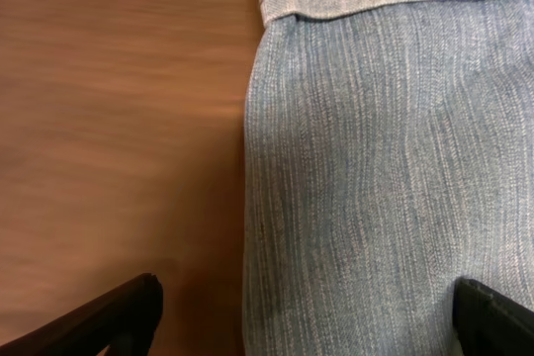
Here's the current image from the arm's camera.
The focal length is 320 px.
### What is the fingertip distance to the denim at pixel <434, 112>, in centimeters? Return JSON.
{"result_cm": 7.3}

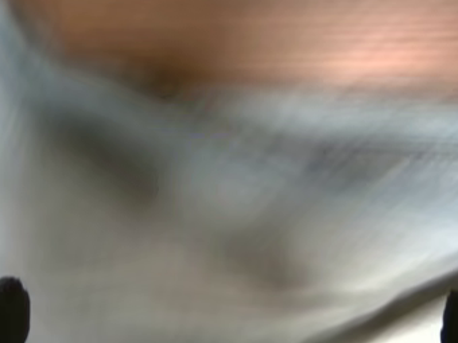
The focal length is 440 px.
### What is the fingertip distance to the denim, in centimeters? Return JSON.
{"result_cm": 10.1}

